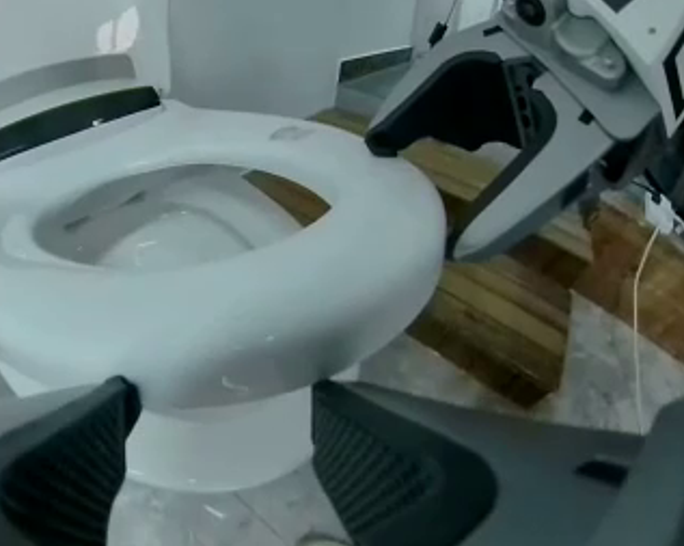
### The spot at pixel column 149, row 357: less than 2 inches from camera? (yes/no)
no

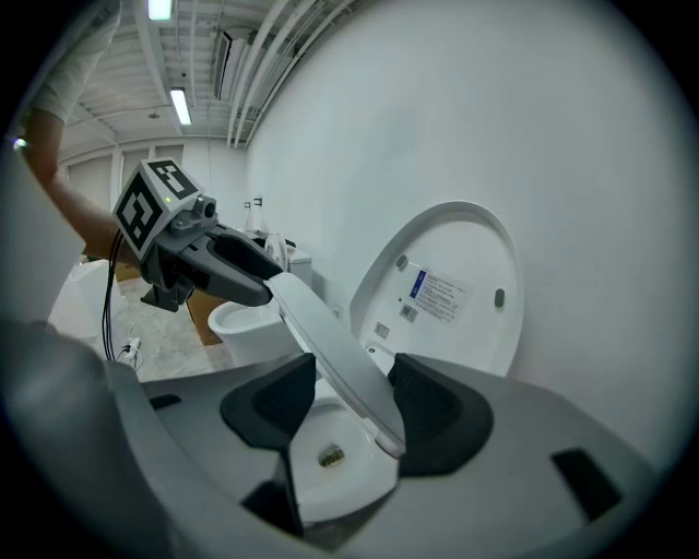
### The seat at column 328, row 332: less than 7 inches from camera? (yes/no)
yes

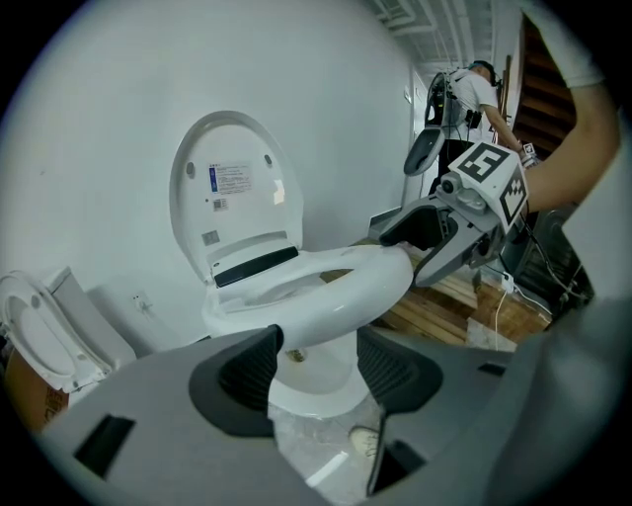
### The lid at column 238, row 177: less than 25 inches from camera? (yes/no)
yes

